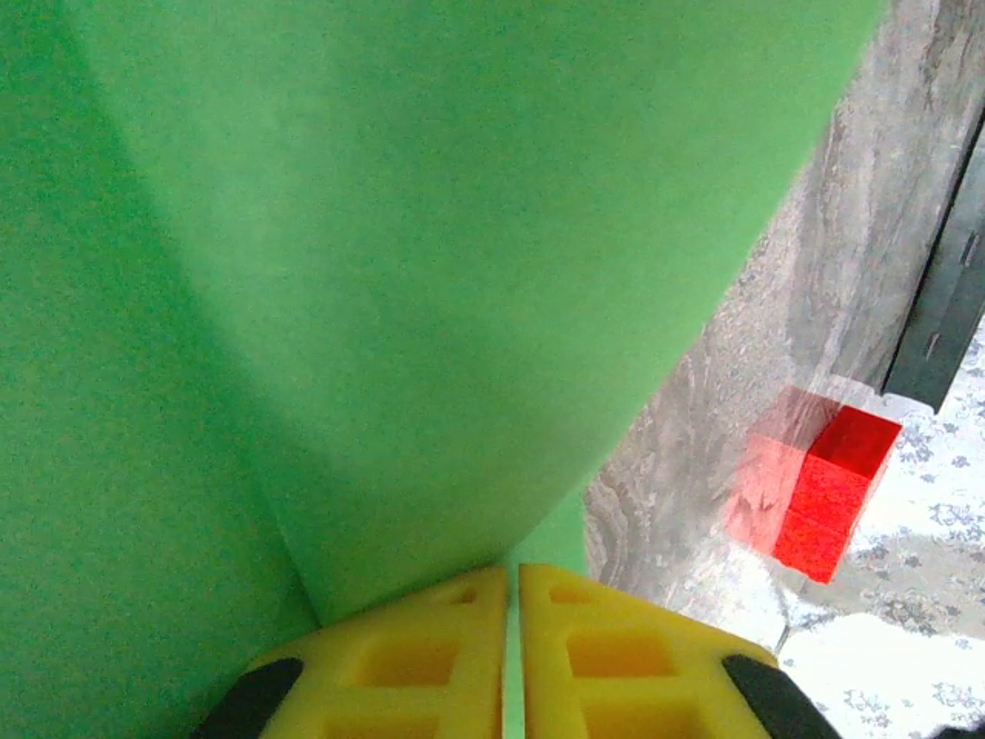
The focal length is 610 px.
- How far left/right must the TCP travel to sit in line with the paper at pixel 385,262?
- Left 1.2cm
